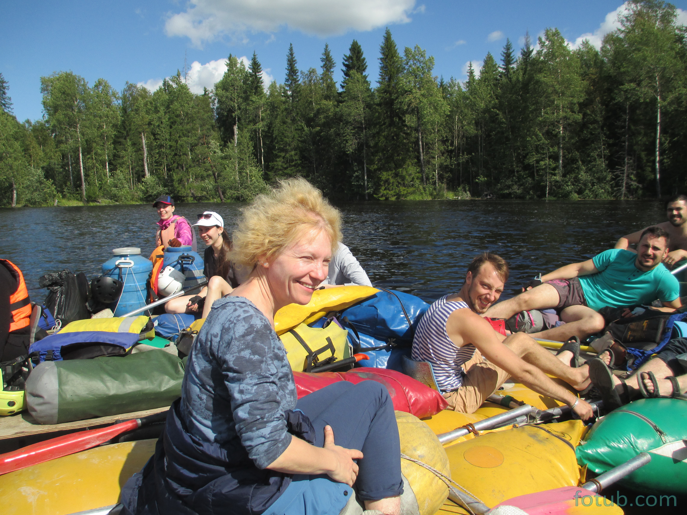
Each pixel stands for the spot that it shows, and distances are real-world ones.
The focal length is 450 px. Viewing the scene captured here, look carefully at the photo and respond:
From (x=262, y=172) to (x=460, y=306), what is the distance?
46.4 metres

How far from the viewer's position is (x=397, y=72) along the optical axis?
130ft

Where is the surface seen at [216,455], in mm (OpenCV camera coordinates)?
(-369, 577, 1302)

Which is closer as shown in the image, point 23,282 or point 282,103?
point 23,282

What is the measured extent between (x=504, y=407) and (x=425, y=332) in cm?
80

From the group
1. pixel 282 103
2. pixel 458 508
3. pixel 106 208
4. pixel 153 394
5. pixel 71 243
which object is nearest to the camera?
pixel 458 508

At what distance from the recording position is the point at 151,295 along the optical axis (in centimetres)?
575

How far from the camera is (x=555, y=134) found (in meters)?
35.4

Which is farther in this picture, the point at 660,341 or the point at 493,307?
the point at 493,307

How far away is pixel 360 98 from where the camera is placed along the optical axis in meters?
41.1

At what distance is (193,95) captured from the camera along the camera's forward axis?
49.4 meters

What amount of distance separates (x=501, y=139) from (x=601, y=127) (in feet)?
30.0

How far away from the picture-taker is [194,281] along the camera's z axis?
5625mm

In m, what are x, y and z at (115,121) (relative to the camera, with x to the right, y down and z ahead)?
(-22.61, -13.47, 44.47)

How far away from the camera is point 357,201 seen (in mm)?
40125

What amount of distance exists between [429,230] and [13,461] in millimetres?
16355

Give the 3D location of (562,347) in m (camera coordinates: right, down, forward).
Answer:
(1.87, 0.77, 3.82)

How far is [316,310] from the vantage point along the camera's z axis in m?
3.63

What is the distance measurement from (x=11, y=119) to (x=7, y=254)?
35597 mm

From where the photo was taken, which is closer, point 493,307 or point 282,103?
point 493,307

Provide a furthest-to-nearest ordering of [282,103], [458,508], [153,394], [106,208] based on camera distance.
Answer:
[282,103]
[106,208]
[153,394]
[458,508]

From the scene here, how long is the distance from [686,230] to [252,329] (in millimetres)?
6397

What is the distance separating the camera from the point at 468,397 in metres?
3.10
